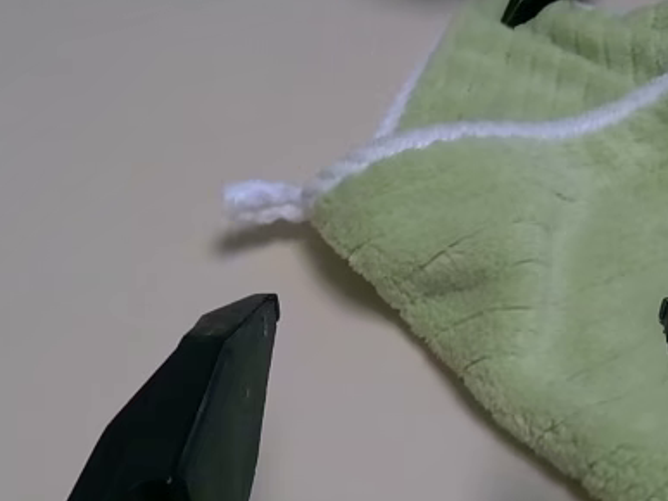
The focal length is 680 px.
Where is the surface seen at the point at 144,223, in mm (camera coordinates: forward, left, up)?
(255, 68, 9)

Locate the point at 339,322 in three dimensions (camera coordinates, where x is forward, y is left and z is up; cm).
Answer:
(21.0, -0.2, -2.2)

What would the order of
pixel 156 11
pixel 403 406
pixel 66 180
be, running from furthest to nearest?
pixel 156 11 → pixel 66 180 → pixel 403 406

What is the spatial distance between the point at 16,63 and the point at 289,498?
0.283 m

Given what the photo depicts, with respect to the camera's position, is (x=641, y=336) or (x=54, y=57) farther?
(x=54, y=57)

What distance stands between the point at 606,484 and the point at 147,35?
1.026 ft

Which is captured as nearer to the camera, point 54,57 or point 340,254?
point 340,254

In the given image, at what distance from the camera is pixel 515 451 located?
17.5cm

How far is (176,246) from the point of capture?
0.244m

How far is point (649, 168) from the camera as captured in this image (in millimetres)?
250

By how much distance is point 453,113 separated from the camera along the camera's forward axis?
288mm

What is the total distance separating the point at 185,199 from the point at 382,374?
11.1 cm

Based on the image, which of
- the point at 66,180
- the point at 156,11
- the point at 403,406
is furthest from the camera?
the point at 156,11

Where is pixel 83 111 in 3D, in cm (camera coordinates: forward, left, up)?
(31.6, 11.1, 6.2)

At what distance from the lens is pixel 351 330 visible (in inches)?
8.16

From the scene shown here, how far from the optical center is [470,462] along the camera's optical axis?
17.3cm

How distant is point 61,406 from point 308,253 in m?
0.088

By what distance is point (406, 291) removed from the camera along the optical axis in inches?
8.17

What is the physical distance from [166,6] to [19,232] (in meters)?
0.187

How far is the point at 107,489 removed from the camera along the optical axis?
3.00 inches

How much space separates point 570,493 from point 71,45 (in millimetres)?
324

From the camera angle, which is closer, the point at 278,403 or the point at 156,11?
the point at 278,403

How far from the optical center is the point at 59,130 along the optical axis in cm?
30.7
